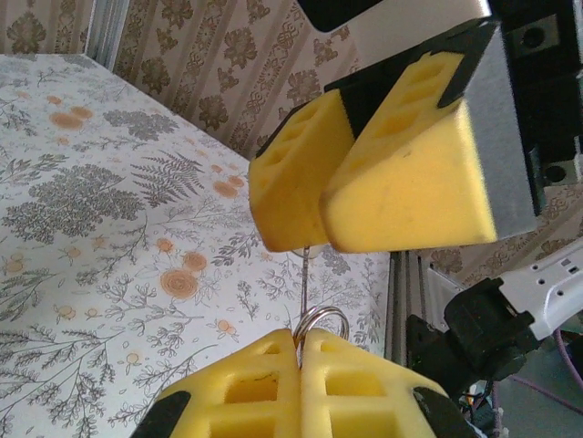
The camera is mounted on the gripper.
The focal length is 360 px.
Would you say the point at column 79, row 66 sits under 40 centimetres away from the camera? no
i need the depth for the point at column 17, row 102 47.0 centimetres
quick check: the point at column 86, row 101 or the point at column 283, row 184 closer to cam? the point at column 283, row 184
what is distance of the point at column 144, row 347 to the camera 30.5 centimetres
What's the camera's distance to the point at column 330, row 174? 12.2 centimetres
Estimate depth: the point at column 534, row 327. 34.8 centimetres
